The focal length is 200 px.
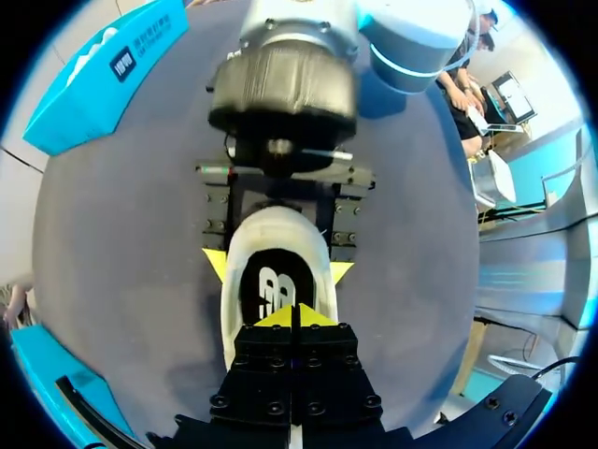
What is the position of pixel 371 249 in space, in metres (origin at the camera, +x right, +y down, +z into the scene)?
(0.084, 0.023, 0.212)

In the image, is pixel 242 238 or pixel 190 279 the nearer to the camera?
pixel 242 238

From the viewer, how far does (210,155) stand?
20.1cm

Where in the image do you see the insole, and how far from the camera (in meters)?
(270, 286), 0.138 meters

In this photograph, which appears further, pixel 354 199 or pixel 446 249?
pixel 446 249

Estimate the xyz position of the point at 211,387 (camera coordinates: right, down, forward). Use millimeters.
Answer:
(-102, 190, 162)

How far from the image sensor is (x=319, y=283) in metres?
0.12

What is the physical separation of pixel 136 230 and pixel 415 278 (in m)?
0.35

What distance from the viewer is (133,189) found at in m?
0.18

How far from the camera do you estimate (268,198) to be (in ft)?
0.67

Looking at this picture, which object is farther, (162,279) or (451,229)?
(451,229)

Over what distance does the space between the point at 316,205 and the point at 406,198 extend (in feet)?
0.41

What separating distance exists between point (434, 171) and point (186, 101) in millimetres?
386

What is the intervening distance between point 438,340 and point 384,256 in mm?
182

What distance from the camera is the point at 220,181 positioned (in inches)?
5.28

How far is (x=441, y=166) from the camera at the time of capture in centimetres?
25.1

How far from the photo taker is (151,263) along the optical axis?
0.17 m

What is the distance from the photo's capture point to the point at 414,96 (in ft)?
0.89
